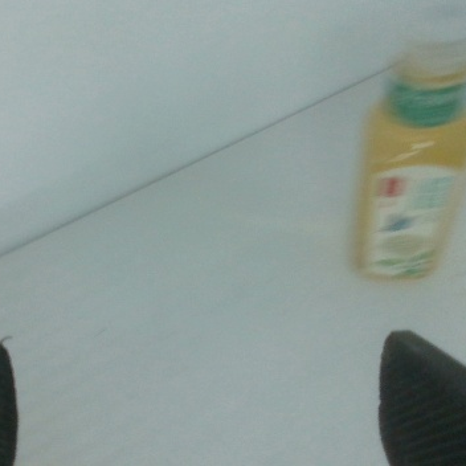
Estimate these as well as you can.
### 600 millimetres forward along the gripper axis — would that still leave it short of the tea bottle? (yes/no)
No.

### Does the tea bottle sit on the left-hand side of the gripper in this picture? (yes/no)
No.

